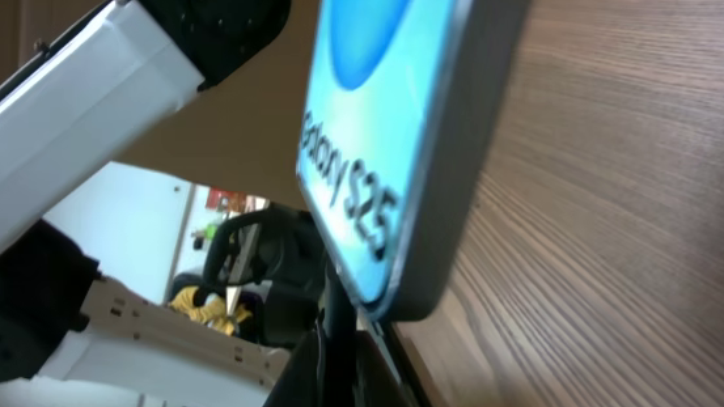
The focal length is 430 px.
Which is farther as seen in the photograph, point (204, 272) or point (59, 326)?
point (204, 272)

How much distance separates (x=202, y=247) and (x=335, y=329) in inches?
88.51

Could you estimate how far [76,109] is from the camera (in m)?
0.21

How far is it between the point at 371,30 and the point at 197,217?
7.506 ft

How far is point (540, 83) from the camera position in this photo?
0.41 metres

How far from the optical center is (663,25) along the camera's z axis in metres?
0.31

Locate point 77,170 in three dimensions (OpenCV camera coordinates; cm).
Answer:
(-15.8, -1.8, 22.6)

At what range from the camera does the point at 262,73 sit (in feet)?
2.39

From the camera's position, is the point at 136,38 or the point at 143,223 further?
the point at 143,223

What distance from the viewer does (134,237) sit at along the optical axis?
7.098 ft

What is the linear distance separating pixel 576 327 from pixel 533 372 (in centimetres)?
5.5

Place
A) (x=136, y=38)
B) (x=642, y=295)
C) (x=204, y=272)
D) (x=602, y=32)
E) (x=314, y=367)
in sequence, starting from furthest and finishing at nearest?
1. (x=204, y=272)
2. (x=602, y=32)
3. (x=642, y=295)
4. (x=136, y=38)
5. (x=314, y=367)

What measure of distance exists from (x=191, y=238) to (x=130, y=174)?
1.454ft

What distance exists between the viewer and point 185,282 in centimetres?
226.0

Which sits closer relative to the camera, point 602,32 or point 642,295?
point 642,295

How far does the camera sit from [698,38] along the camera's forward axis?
28.8 cm

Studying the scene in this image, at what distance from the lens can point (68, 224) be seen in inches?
80.60

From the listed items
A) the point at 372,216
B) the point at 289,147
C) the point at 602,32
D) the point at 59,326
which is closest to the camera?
the point at 372,216

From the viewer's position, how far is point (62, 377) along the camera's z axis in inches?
11.06

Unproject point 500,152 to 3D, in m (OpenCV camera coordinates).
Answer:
(0.140, -0.052, 0.437)

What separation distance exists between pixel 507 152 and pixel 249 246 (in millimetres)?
1647

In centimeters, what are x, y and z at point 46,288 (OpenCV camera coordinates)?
(-21.1, 5.7, 27.1)

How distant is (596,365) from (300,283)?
1.80m
